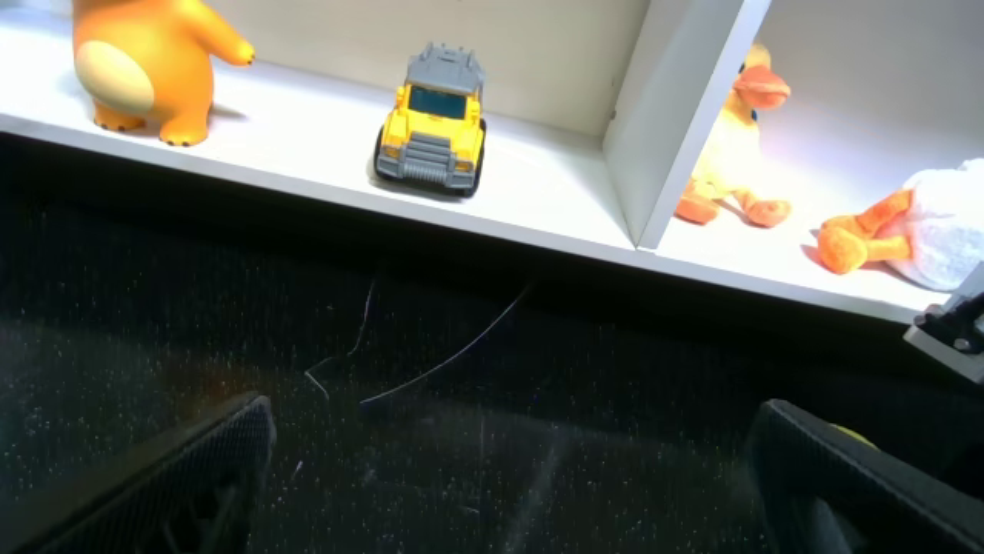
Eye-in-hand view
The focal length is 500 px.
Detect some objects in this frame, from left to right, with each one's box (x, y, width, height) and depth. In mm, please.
- orange dinosaur figurine: [74, 0, 181, 146], 252 mm
- yellow toy truck: [374, 43, 112, 154], 274 mm
- yellow duck plush toy: [676, 43, 116, 185], 349 mm
- white orange plush toy: [818, 159, 166, 132], 317 mm

